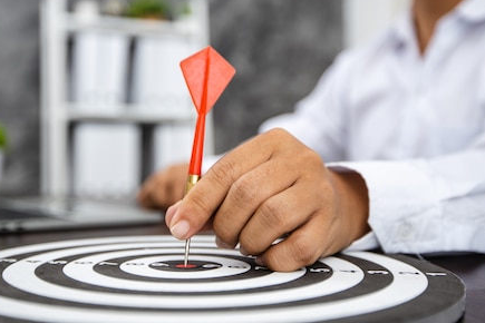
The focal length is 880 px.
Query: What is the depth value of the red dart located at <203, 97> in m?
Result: 0.619 m
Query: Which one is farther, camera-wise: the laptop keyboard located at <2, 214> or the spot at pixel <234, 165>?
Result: the laptop keyboard located at <2, 214>
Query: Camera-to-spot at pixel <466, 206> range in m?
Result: 0.756 m
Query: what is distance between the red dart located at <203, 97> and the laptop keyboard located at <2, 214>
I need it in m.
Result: 0.421 m
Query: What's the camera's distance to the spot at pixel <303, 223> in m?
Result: 0.626 m
